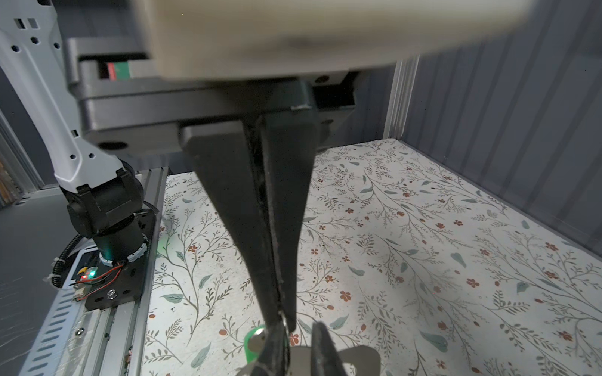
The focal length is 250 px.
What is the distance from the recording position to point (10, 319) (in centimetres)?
33.6

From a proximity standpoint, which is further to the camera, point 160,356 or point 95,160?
point 95,160

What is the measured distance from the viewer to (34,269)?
0.404 meters

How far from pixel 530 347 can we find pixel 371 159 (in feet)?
1.630

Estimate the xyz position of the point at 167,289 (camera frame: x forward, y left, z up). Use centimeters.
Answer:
(37.8, 20.1, -14.4)

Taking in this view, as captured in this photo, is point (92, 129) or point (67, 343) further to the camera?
point (67, 343)

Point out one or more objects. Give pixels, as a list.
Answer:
- green key (255,345)

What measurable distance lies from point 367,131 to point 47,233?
0.858 m

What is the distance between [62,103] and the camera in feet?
0.959

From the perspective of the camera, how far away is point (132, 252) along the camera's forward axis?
41.0cm

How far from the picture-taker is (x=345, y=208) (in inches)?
21.32

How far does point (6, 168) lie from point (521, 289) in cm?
100.4

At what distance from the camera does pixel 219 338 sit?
1.046 ft

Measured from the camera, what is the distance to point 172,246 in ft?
1.471

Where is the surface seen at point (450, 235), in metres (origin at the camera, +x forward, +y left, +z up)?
(0.473, -0.280, -0.084)

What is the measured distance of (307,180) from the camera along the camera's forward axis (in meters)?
0.090

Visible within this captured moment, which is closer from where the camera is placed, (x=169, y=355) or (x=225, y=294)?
(x=169, y=355)

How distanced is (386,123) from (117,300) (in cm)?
85.5
